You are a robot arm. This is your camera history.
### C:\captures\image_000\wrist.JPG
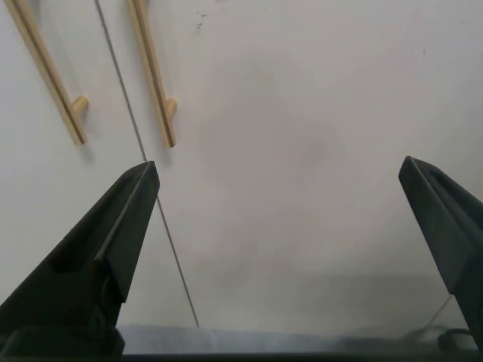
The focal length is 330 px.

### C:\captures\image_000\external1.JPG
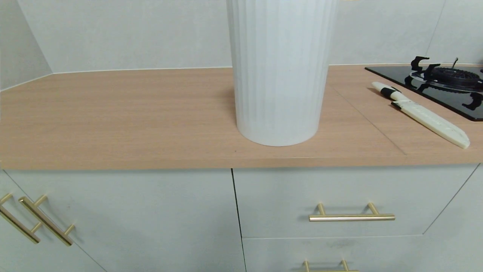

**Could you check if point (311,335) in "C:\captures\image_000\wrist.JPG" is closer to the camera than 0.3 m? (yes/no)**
no

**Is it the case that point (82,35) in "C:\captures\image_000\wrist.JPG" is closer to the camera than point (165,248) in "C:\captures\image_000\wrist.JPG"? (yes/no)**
yes

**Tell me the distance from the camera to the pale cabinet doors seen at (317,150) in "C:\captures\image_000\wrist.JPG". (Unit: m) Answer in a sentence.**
Measured from the camera, the pale cabinet doors seen at (317,150) in "C:\captures\image_000\wrist.JPG" is 0.253 m away.

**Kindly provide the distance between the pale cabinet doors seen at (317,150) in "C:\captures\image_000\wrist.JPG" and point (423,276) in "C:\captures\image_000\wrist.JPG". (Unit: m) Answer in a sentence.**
The segment joining the pale cabinet doors seen at (317,150) in "C:\captures\image_000\wrist.JPG" and point (423,276) in "C:\captures\image_000\wrist.JPG" has a length of 0.240 m.

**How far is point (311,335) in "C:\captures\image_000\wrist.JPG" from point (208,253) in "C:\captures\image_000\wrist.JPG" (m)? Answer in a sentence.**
Measured point to point, point (311,335) in "C:\captures\image_000\wrist.JPG" and point (208,253) in "C:\captures\image_000\wrist.JPG" are 0.290 m apart.

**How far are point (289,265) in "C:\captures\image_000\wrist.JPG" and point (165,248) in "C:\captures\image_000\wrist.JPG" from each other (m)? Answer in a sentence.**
The vector from point (289,265) in "C:\captures\image_000\wrist.JPG" to point (165,248) in "C:\captures\image_000\wrist.JPG" has a length of 0.143 m.

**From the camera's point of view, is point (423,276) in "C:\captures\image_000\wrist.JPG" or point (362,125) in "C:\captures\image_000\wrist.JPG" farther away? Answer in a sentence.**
Between point (362,125) in "C:\captures\image_000\wrist.JPG" and point (423,276) in "C:\captures\image_000\wrist.JPG", the one lying at greater depth is point (423,276) in "C:\captures\image_000\wrist.JPG".

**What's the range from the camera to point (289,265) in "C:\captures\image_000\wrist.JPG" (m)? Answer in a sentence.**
Point (289,265) in "C:\captures\image_000\wrist.JPG" has a depth from the camera of 0.379 m.

